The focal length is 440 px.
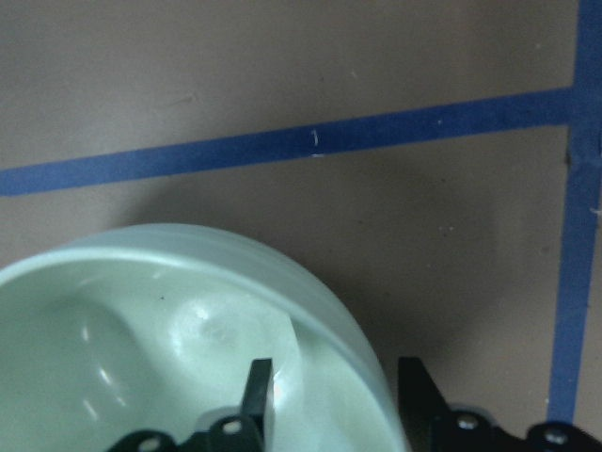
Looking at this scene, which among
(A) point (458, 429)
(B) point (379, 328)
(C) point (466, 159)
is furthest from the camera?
(B) point (379, 328)

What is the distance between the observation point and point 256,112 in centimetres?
13.5

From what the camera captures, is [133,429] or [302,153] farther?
[133,429]

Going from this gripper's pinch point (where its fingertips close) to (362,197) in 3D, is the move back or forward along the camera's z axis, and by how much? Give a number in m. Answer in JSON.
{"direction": "back", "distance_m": 0.018}

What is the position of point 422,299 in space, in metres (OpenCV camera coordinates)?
(0.042, 0.026, 0.155)

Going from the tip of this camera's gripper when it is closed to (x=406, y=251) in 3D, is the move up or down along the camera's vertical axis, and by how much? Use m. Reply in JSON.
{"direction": "up", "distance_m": 0.049}

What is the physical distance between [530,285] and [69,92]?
165mm

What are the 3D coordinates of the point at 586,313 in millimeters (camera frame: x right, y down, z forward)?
(97, 30, 149)

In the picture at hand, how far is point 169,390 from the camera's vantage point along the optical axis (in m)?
0.180

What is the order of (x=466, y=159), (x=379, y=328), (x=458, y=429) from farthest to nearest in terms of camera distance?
(x=379, y=328) > (x=466, y=159) > (x=458, y=429)

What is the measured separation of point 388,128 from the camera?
13.2cm

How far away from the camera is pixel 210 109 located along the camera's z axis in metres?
0.137

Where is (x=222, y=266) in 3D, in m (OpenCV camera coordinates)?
(-0.018, 0.009, 0.096)

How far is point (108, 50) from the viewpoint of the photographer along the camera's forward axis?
0.133 m

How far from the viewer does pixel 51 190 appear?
157 millimetres

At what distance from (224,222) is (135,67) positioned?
5.6cm

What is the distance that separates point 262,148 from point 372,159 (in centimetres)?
3.5

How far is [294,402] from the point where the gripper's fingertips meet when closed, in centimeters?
2.0

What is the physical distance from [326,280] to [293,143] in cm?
5.0

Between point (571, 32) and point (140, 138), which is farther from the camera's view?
point (140, 138)

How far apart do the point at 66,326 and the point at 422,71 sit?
14.5cm

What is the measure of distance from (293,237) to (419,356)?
0.220 feet

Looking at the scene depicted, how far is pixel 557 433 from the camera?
101mm

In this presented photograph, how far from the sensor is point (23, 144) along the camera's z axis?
15.1 cm

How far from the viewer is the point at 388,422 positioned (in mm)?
105

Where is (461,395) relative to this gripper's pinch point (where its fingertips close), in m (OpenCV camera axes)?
(0.050, 0.009, 0.011)
